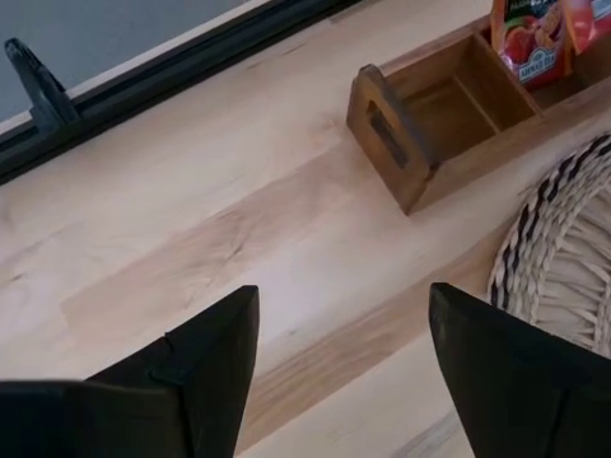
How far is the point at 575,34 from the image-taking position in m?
0.20

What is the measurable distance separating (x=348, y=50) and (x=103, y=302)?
238 mm

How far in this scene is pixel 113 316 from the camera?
0.807 feet

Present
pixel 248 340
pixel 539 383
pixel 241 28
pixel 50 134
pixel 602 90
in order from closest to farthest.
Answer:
1. pixel 539 383
2. pixel 248 340
3. pixel 602 90
4. pixel 50 134
5. pixel 241 28

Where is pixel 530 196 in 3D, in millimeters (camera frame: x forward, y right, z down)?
(263, 145, -21)

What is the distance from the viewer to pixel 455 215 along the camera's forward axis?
262 mm

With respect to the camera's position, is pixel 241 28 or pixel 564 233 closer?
pixel 564 233

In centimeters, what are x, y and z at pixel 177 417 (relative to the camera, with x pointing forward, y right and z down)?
(5.8, -1.8, 2.7)

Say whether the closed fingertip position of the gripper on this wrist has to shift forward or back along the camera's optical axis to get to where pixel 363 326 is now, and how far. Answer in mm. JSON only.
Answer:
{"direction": "forward", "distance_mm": 134}

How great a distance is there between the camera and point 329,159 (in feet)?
0.90

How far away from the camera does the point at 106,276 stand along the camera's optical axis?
25.3 cm

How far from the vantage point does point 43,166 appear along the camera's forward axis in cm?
27.5

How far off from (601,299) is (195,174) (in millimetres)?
263

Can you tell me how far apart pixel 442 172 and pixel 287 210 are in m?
0.10

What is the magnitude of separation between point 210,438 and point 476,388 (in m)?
0.05

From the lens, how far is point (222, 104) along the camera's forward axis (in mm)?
288

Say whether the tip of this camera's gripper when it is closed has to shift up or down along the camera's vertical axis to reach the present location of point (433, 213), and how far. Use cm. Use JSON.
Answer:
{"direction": "up", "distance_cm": 3.0}

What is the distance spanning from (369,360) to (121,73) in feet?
0.81

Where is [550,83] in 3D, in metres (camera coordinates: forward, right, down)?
(0.278, 0.167, -0.099)

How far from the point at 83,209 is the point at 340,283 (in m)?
0.17

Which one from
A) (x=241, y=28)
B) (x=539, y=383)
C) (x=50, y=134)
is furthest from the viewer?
(x=241, y=28)

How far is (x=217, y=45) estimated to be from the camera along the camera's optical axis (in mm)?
285

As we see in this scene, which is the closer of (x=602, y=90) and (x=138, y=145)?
(x=602, y=90)

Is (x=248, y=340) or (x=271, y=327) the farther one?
(x=271, y=327)

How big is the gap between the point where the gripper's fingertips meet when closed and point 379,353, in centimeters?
14.3

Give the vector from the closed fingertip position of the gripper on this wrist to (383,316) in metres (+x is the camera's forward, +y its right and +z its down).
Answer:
(0.135, 0.035, 0.032)

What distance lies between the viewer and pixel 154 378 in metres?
0.06
